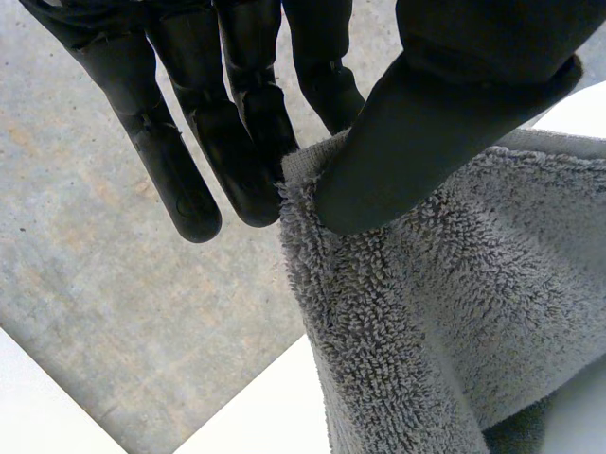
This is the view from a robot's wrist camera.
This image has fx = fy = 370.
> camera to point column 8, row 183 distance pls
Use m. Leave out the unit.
0.608
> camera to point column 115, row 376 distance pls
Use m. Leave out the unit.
0.651
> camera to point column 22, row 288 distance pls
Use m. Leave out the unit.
0.615
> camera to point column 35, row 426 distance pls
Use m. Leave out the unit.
0.518
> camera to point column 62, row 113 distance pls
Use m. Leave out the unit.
0.626
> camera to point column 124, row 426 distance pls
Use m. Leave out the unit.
0.654
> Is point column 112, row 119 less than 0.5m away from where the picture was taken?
No
